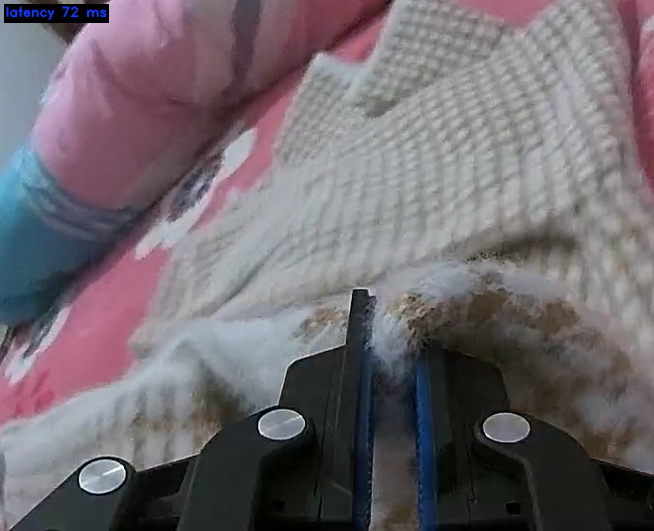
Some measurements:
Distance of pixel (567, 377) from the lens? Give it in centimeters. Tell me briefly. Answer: The camera is 11.1 centimetres from pixel (567, 377).
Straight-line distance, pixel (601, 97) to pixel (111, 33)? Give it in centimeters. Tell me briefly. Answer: Close to 66.4 centimetres.
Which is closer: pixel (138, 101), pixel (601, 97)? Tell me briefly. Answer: Pixel (601, 97), by the look of it.
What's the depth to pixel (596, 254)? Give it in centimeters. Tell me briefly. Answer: Roughly 21.5 centimetres from the viewpoint.
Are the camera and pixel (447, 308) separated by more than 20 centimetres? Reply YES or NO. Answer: NO.
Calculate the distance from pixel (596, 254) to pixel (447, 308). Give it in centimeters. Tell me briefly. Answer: About 13.7 centimetres.
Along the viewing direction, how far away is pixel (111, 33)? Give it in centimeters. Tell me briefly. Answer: About 70.6 centimetres from the camera.
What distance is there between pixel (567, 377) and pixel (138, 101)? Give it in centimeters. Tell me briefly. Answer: ~75.4 centimetres
